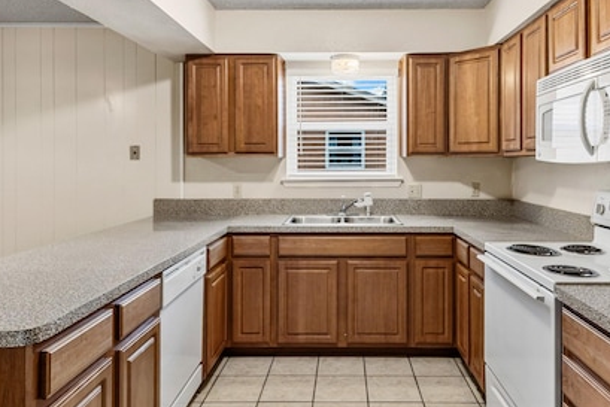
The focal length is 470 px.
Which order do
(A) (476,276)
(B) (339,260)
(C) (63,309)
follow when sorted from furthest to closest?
(B) (339,260) > (A) (476,276) > (C) (63,309)

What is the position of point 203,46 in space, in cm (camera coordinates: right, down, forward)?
(-69, -108, 315)

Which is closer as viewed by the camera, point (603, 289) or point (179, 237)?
point (603, 289)

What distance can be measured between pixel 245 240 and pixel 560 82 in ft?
6.76

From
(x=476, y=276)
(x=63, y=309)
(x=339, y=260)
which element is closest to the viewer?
(x=63, y=309)

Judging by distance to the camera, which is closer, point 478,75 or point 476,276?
point 476,276

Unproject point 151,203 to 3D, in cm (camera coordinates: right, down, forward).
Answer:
(-117, -1, 370)

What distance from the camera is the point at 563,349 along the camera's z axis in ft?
5.13

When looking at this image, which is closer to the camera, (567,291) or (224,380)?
(567,291)

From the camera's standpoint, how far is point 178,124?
3630 mm

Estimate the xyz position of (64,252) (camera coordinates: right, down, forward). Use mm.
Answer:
(-1090, 214, 2259)

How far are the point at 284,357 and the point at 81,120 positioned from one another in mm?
2329

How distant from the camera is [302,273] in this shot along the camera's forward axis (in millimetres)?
3085

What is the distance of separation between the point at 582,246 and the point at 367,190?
5.63 ft

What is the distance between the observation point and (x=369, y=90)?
367 centimetres

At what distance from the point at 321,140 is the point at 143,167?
1388mm

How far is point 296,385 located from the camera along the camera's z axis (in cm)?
280

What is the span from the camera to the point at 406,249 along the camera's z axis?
3011mm

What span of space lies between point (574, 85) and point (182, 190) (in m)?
2.81

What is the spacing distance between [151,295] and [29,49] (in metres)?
2.69

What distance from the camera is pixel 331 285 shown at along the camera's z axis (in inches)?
121

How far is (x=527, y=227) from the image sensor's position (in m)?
2.90

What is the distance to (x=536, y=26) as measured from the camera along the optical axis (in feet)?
7.84
